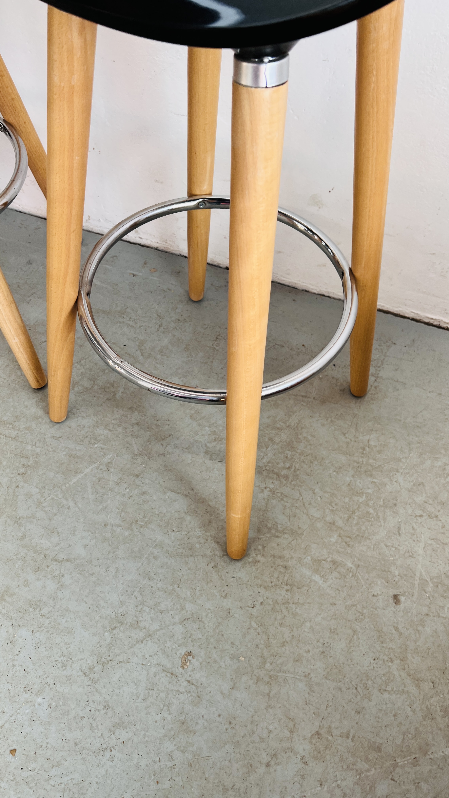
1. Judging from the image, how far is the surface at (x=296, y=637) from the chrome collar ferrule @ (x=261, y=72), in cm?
They're about 76.7 cm apart.
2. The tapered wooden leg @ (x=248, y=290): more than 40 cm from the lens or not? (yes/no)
yes
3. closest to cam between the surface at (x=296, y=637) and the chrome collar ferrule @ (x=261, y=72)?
That would be the chrome collar ferrule @ (x=261, y=72).
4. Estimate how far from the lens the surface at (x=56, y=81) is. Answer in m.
Its depth is about 0.957 m.
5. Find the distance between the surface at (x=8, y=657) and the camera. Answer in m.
Somewhere near 1.134 m.
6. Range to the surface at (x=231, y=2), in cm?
69.2 cm or so.
